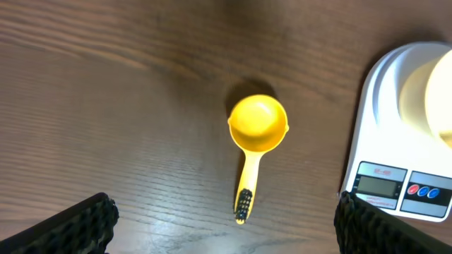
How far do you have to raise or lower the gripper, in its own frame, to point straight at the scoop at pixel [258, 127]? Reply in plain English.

Shift 50 millimeters down.

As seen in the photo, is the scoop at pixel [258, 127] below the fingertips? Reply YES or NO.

NO.

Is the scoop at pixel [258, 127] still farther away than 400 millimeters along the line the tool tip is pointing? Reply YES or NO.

NO.

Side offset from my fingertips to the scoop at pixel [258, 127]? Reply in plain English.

It's 37 millimeters right.

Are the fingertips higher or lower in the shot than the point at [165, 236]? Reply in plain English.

In the shot, the fingertips appear higher than the point at [165, 236].

